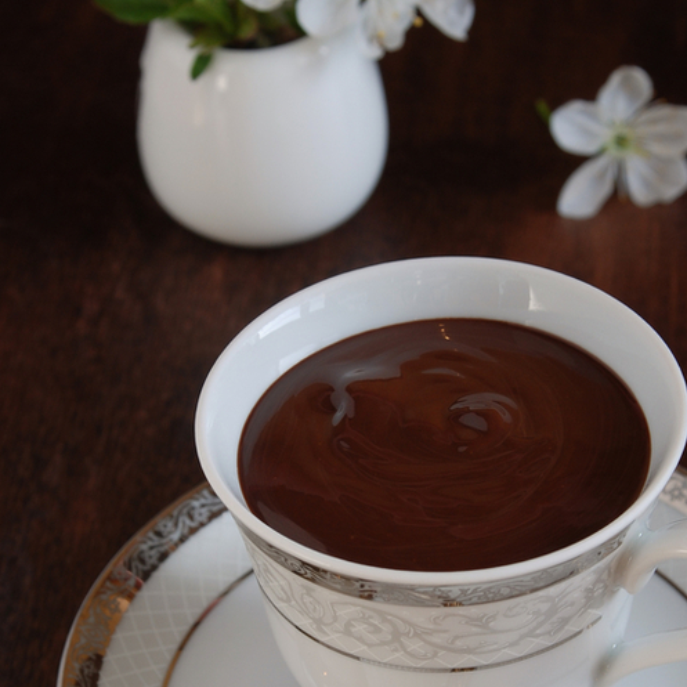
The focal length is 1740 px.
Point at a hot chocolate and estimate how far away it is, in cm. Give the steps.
Position in the image: (445, 445)
Edge pixels: (241, 456), (647, 437)
Apparent size = sqrt((647 - 241)**2 + (456 - 437)**2) = 406 px
Real size ~ 7.2 cm
Distance from the camera = focal length * real size / apparent size = 1740 * 7.2 / 406 = 30.9 cm
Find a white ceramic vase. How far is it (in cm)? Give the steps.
Position in the image: (260, 134)
Edge pixels: (138, 129), (384, 143)
Apparent size = sqrt((384 - 138)**2 + (143 - 129)**2) = 246 px
Real size ~ 6.3 cm
Distance from the camera = focal length * real size / apparent size = 1740 * 6.3 / 246 = 44.6 cm
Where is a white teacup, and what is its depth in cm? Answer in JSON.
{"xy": [491, 626], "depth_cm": 28.4}
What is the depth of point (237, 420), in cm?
31.4
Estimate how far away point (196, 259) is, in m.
0.47
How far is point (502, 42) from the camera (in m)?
0.55
